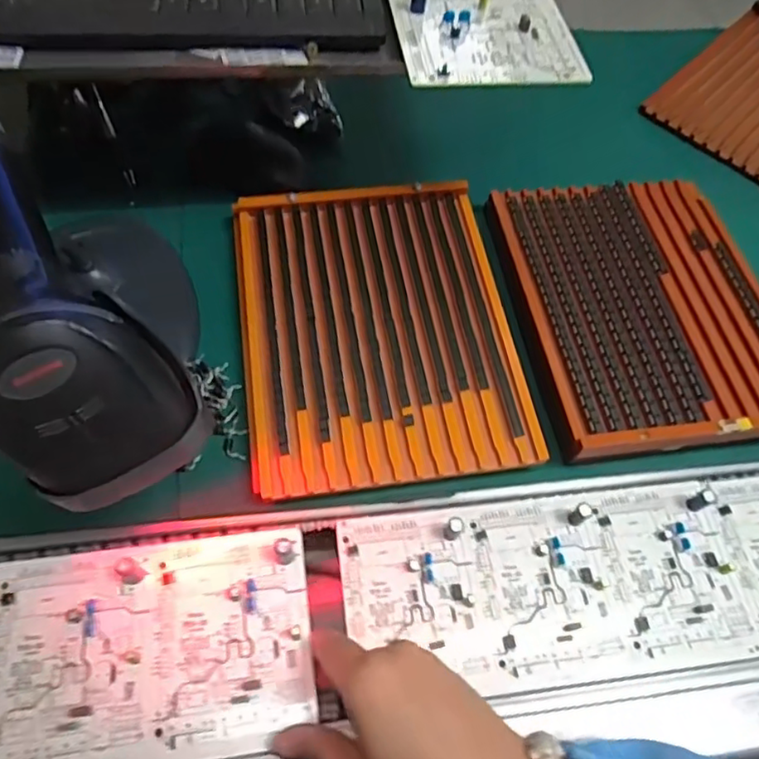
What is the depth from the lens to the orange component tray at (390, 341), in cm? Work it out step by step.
Edges: (390, 186), (390, 486)
True size across the view ≈ 21.8 cm
Size in pixels = 486 − 186 = 300 px
Focal length ≈ 610 px
Depth = focal length × true size / size in pixels = 610 × 21.8 / 300 = 44.3 cm
